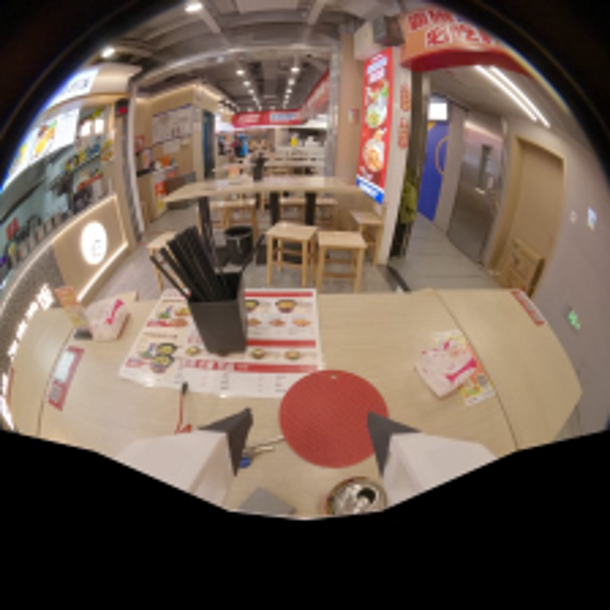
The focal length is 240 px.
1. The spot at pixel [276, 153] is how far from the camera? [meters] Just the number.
4.356
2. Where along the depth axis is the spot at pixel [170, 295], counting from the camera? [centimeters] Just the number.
56.5
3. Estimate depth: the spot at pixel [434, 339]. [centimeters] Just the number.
47.8
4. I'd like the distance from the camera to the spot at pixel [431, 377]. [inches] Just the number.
14.7
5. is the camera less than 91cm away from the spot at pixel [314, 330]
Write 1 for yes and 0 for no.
1
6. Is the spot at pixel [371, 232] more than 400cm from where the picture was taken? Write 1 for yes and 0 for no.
0
